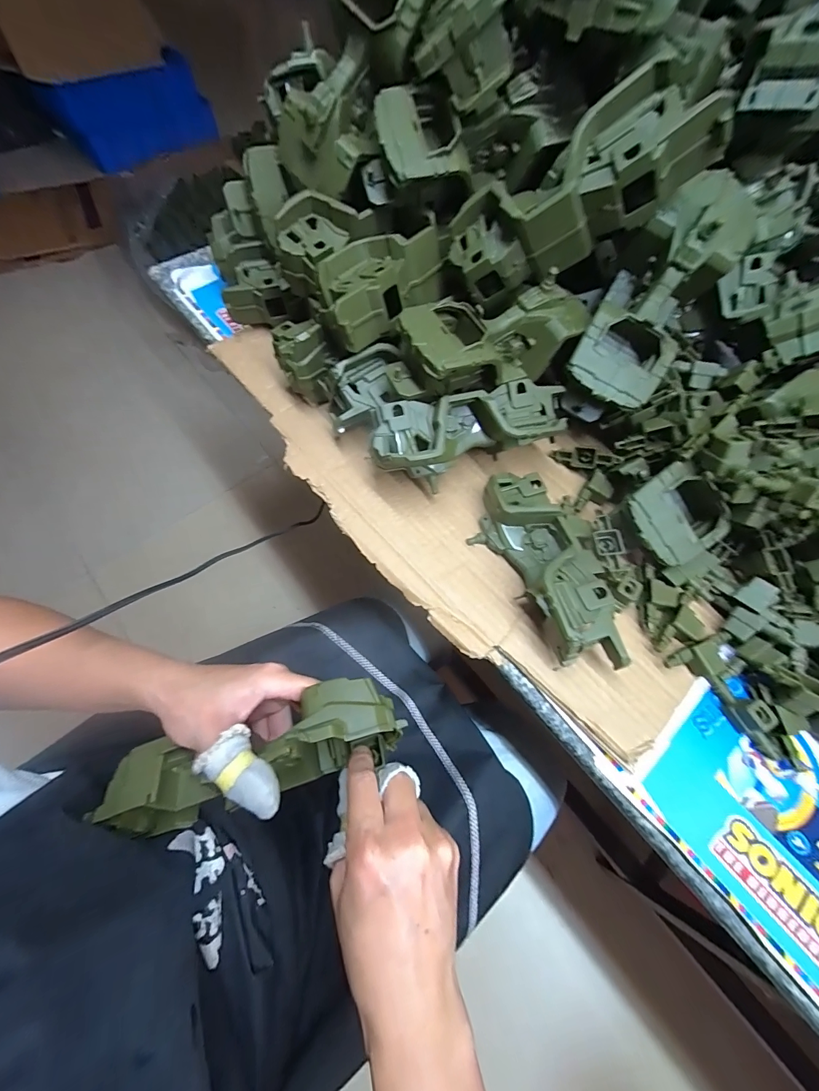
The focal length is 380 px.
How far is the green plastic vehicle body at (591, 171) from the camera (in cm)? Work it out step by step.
Opposite edges: (467, 293), (727, 91)
True span ≈ 24.9 cm
Span in the image = sqrt((727 - 467)^2 + (293 - 91)^2) = 329 px
Depth = focal length * true span / span in the image = 380 * 24.9 / 329 = 28.8 cm
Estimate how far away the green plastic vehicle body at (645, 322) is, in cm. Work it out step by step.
Opposite edges: (737, 179), (596, 400)
True span ≈ 22.1 cm
Span in the image = sqrt((737 - 596)^2 + (400 - 179)^2) = 262 px
Depth = focal length * true span / span in the image = 380 * 22.1 / 262 = 32.1 cm
